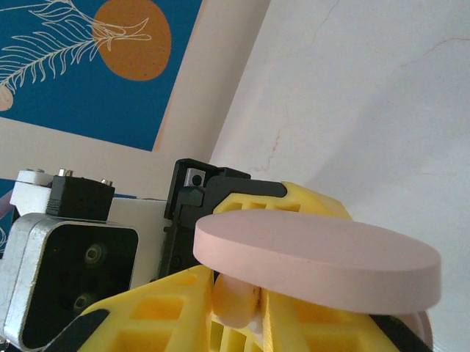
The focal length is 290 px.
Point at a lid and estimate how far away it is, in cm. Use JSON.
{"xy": [316, 257], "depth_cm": 5.4}
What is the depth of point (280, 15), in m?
0.609
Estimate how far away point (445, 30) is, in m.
0.353
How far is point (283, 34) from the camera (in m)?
0.589
